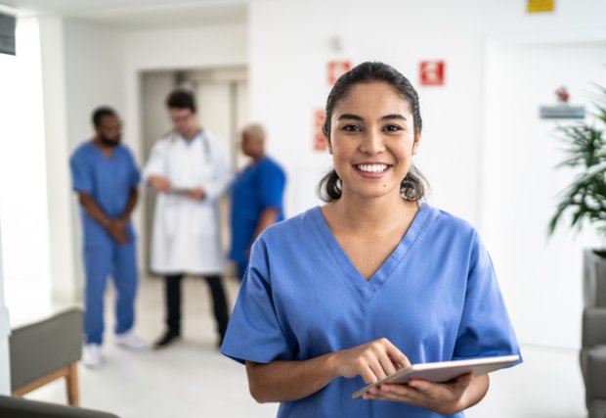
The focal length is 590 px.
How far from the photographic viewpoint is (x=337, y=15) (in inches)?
141

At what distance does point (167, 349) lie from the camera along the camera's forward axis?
344 cm

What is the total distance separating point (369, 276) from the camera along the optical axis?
1110mm

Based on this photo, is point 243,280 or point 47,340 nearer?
point 243,280

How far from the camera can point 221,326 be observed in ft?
11.3

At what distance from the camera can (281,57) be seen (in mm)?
3744

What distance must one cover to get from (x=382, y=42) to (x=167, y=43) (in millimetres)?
2128

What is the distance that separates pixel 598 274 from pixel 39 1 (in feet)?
7.90

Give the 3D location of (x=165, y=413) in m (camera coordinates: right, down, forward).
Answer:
(-0.60, 0.90, 2.62)

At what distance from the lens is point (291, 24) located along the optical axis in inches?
146

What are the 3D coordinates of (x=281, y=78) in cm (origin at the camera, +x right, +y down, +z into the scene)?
(-13, -82, 376)

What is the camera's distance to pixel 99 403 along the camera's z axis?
8.98 ft

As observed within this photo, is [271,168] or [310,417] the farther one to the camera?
[271,168]

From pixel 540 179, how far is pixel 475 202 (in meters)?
0.39

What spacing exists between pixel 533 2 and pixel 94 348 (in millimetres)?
3006

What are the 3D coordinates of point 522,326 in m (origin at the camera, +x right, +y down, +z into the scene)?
(1.29, 0.69, 3.51)

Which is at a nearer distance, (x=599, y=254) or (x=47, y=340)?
(x=47, y=340)

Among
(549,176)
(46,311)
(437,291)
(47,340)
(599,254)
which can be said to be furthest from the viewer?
(46,311)

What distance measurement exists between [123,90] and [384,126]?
4337 millimetres

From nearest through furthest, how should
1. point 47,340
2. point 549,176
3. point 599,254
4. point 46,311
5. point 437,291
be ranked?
point 437,291, point 47,340, point 599,254, point 549,176, point 46,311

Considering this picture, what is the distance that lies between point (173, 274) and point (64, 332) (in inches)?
45.8

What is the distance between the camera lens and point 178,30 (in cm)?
484

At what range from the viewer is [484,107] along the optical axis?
3.34 m
